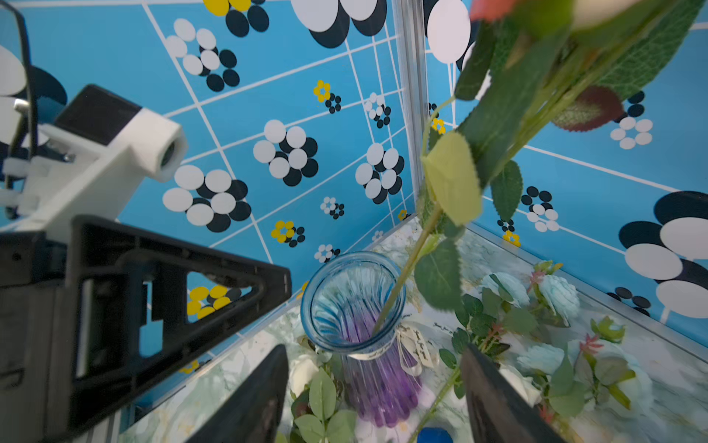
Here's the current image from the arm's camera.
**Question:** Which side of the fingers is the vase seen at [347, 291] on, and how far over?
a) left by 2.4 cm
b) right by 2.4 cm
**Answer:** a

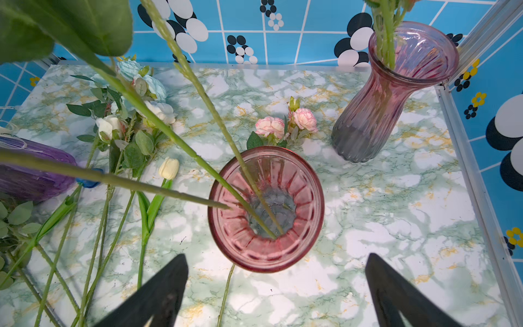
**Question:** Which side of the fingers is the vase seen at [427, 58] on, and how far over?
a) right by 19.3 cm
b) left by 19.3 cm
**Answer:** a

